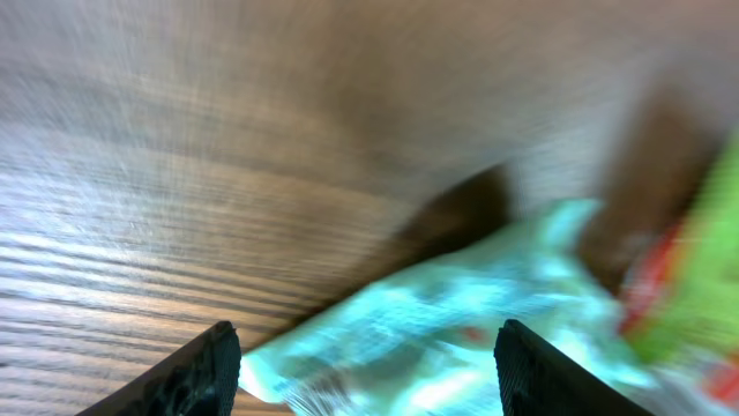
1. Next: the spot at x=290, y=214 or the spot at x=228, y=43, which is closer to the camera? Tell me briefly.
Should be the spot at x=228, y=43.
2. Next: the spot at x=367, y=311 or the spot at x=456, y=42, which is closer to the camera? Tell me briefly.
Should be the spot at x=456, y=42.
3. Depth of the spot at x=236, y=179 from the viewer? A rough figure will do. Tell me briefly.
I'd estimate 0.11 meters.
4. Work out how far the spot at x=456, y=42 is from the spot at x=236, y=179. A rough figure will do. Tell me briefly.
Around 0.07 meters, point to point.
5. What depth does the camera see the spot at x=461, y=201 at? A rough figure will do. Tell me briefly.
Approximately 0.13 meters.
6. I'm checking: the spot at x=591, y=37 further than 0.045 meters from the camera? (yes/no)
Yes.
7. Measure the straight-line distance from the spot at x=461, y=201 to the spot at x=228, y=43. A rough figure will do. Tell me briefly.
About 0.08 meters apart.
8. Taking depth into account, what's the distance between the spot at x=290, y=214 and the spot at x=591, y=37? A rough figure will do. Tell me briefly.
About 0.11 meters apart.
